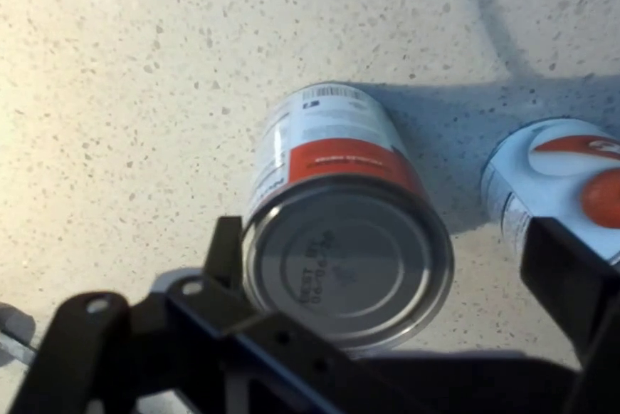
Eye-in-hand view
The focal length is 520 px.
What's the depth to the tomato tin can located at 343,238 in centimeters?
16.8cm
